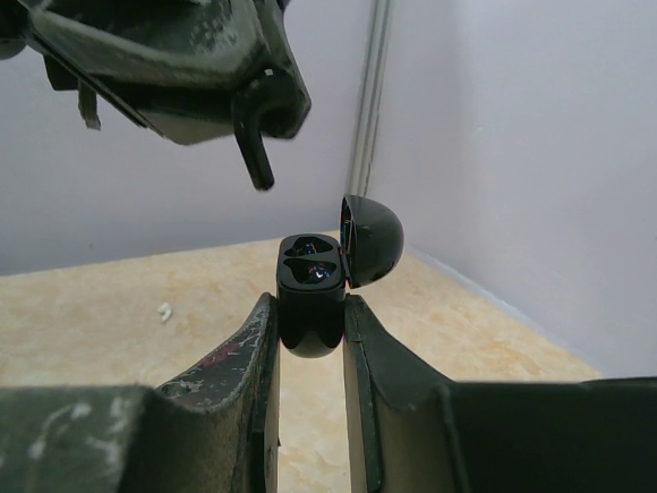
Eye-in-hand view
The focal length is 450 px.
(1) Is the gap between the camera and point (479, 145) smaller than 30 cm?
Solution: no
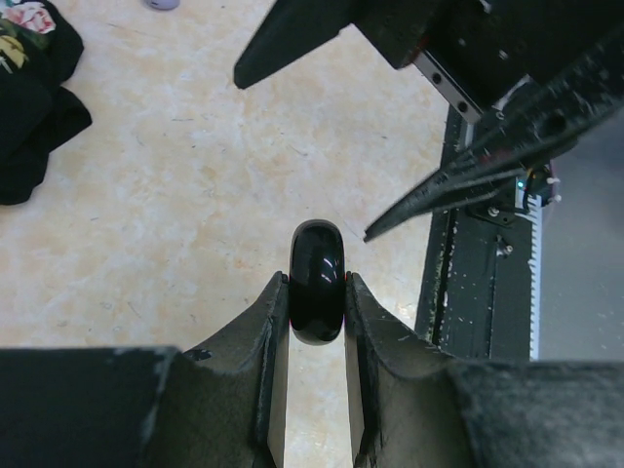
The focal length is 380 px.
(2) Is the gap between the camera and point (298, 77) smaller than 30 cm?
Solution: no
